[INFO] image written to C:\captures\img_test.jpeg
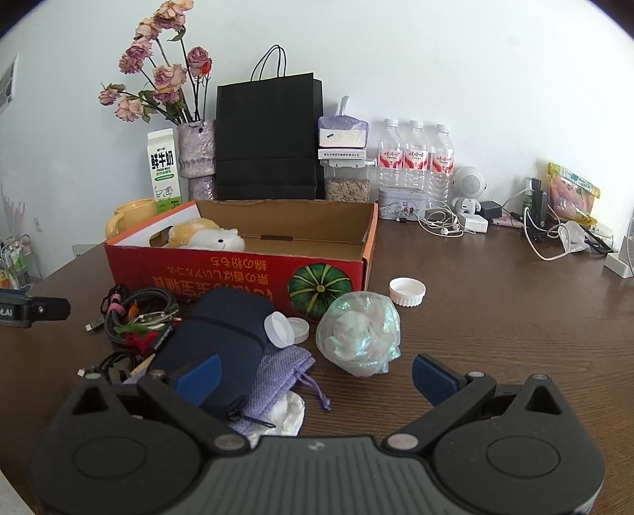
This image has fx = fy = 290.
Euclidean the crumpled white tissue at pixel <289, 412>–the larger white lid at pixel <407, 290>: 21 cm
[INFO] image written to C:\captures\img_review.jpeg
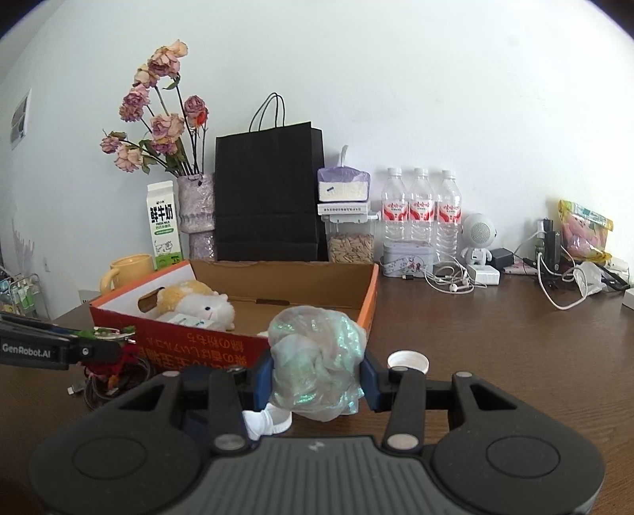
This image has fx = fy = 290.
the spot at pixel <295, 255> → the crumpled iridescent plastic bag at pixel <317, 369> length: 54 cm
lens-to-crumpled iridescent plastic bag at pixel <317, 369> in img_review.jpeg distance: 12 cm
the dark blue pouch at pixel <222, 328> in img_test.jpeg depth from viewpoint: 21 cm
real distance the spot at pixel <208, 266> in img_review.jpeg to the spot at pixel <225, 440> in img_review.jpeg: 47 cm
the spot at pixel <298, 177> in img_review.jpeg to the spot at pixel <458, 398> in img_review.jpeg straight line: 59 cm
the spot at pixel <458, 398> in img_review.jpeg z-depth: 7 cm
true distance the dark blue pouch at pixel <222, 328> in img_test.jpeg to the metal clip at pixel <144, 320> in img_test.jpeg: 9 cm
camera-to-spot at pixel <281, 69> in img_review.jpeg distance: 62 cm
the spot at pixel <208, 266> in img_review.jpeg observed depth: 49 cm
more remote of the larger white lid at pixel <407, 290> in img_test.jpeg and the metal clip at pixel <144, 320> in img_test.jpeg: the larger white lid
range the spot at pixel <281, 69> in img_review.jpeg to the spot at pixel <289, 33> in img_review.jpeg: 12 cm
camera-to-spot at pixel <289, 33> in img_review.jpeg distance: 57 cm
